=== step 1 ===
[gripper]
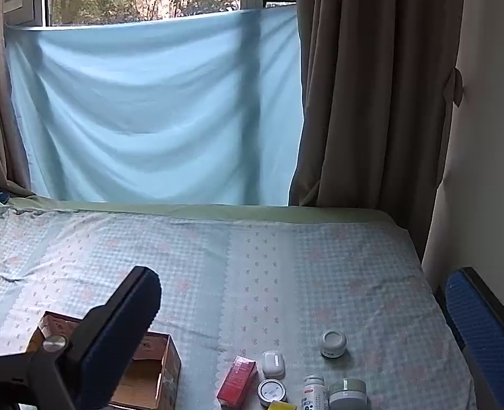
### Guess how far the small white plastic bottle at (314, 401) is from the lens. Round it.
~53cm

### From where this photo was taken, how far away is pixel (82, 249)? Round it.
~96cm

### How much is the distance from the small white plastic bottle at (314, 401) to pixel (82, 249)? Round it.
~80cm

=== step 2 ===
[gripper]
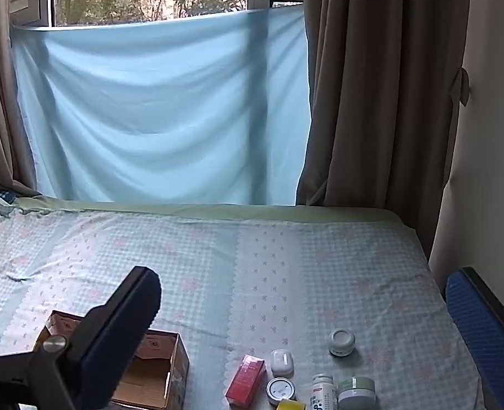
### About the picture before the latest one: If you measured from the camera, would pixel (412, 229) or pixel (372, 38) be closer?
pixel (372, 38)

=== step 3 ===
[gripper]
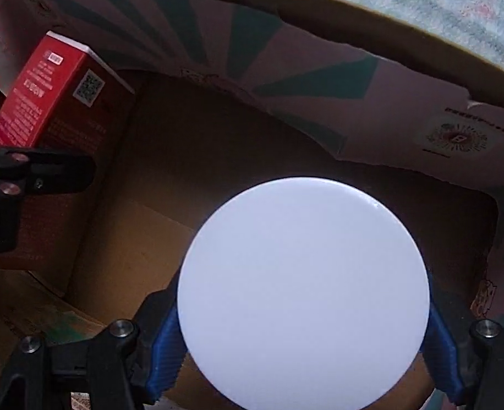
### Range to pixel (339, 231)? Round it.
~9cm

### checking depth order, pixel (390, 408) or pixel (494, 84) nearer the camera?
pixel (494, 84)

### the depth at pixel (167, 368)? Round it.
~8cm

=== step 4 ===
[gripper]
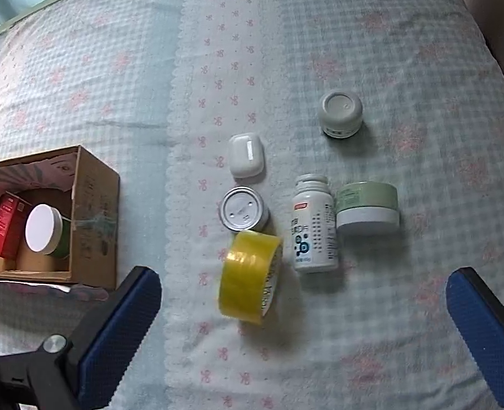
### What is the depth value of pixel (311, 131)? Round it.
~42cm

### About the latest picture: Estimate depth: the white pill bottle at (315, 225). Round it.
~35cm

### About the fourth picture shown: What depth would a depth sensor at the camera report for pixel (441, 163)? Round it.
~37cm

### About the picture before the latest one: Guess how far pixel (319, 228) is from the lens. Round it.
~9cm

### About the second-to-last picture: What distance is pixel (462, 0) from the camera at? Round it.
~15cm

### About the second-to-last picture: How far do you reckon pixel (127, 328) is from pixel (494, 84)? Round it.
~12cm

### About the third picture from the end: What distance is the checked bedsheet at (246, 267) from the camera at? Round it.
~89cm

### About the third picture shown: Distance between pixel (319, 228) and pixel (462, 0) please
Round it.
~19cm

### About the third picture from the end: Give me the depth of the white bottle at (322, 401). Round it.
~52cm

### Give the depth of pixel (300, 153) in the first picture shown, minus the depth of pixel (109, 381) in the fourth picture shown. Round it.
97cm

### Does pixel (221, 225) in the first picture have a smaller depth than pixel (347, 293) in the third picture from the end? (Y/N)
N

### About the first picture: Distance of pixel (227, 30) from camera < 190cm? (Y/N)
Y

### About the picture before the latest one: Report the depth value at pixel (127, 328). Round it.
~8cm

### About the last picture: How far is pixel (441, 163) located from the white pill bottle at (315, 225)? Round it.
~18cm

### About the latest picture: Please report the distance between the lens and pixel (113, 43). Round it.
~56cm

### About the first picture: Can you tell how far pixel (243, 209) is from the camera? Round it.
~111cm

